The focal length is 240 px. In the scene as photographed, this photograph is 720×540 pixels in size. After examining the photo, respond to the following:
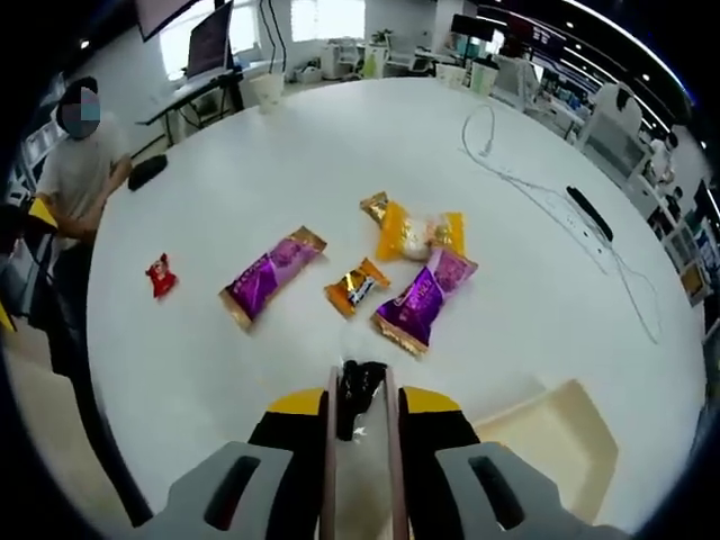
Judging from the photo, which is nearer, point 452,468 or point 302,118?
point 452,468

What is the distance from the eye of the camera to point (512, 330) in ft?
0.51

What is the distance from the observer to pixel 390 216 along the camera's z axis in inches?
7.29

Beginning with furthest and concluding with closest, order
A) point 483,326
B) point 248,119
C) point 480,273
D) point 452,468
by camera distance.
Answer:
point 248,119, point 480,273, point 483,326, point 452,468

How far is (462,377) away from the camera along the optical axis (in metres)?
0.14

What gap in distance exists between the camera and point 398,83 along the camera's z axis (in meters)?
0.53

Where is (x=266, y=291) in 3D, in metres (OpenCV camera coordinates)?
(-0.069, 0.010, 0.158)

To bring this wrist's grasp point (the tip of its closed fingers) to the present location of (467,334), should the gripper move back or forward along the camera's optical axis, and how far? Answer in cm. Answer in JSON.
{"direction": "forward", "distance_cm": 2.8}

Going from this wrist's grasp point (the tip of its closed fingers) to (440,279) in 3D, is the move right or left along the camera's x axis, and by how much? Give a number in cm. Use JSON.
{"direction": "right", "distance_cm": 4.0}

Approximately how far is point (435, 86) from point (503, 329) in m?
0.78

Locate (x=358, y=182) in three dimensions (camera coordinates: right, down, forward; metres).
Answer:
(-0.005, -0.101, 0.238)

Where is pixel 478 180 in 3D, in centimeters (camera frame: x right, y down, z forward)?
(14.4, -12.2, 25.5)

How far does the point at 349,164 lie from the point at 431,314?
19.9cm

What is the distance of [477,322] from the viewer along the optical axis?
0.527 feet

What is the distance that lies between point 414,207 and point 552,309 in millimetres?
166

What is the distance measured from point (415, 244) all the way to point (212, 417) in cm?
19.7

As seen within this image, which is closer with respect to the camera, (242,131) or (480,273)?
(480,273)

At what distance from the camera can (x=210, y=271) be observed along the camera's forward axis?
0.18 m

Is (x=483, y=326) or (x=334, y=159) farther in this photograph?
(x=334, y=159)

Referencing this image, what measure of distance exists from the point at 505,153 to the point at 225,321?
450 millimetres

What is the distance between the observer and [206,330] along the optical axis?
151 millimetres

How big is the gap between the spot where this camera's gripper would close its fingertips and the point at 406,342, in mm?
30

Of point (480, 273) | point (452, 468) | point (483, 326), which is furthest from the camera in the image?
point (480, 273)

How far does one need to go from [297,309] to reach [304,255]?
0.134ft

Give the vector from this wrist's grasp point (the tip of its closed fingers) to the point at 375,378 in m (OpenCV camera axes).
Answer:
(-0.004, 0.005, 0.007)

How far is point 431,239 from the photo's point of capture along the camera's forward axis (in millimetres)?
181

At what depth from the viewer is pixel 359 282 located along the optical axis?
0.16 m
